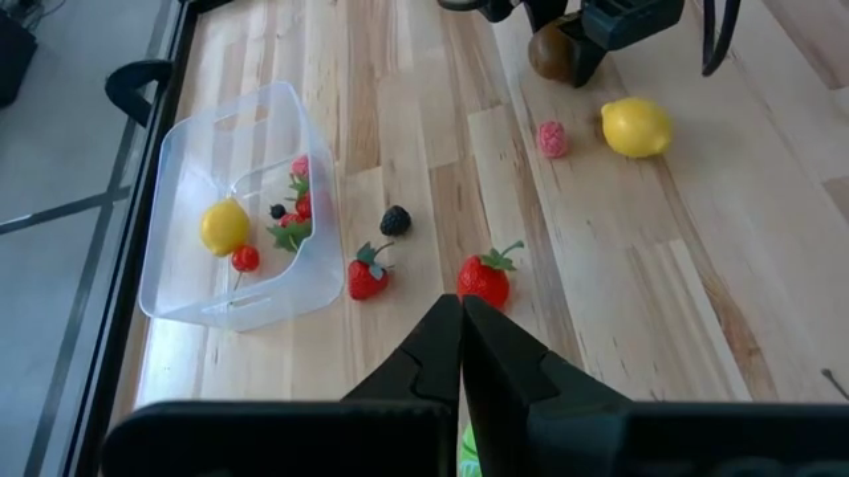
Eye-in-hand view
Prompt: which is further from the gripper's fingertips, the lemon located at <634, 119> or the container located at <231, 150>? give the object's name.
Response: The container.

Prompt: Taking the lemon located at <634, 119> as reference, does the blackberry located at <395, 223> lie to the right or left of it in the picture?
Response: Left.

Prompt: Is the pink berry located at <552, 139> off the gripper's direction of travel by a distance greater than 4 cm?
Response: Yes.

